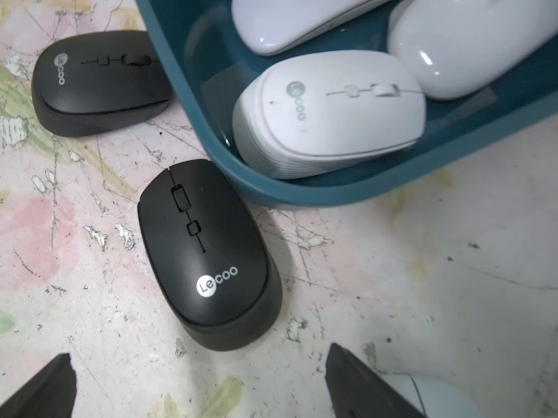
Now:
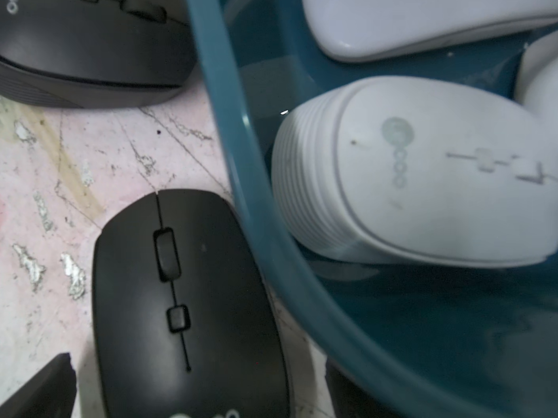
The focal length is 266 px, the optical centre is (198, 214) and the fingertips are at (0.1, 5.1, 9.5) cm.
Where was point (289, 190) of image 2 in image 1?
[244, 141]
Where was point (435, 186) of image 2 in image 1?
[324, 114]
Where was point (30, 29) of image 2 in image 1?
[72, 89]
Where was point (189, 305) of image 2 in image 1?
[199, 220]
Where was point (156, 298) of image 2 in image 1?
[178, 221]
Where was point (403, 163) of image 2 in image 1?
[301, 106]
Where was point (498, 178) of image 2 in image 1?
[364, 99]
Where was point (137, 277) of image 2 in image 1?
[165, 213]
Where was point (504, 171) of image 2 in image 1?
[368, 94]
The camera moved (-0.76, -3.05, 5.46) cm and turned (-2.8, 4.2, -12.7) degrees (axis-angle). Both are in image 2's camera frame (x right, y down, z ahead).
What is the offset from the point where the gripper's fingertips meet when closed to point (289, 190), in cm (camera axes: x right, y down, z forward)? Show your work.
Same point in image 1: (244, 141)
Lens distortion: small, but non-square pixels can throw off triangulation
Estimated depth ≈ 9.1 cm
Right of the camera = (x - centre x) * depth / focal length = (289 - 198) * 9.1 / 266 = 3.1 cm
Down from the camera = (y - centre y) * depth / focal length = (190 - 214) * 9.1 / 266 = -0.8 cm
Offset = (right, down, depth) - fingertips = (3.1, -0.8, 9.1) - (0.1, 5.1, 9.5) = (3.0, -5.9, -0.4) cm
Between the fingers? no
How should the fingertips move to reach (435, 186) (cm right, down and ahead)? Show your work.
Same point in image 1: (324, 114)
Lens distortion: small
Corrected for the turn = (324, 114) rotated by (2.8, -4.2, 12.7) degrees = (323, 130)
Disparity in x = 323 - 435 = -112 px
Pixels from centre = 323 - 198 = 125 px
Depth = (focal length * move right - pixels from centre * move ahead) / disparity = (266 * (-0.76) - 125 * 5.46) / (-112) = (-202.16 - 682.5) / (-112) = -884.66 / (-112) = 7.9 cm
Right of the camera = (x - centre x) * depth / focal length = (435 - 198) * 7.9 / 266 = 7.0 cm
Down from the camera = (y - centre y) * depth / focal length = (186 - 214) * 7.9 / 266 = -0.8 cm
Offset = (right, down, depth) - fingertips = (7.0, -0.8, 7.9) - (0.1, 5.1, 9.5) = (6.9, -5.9, -1.6) cm
Between the fingers? no
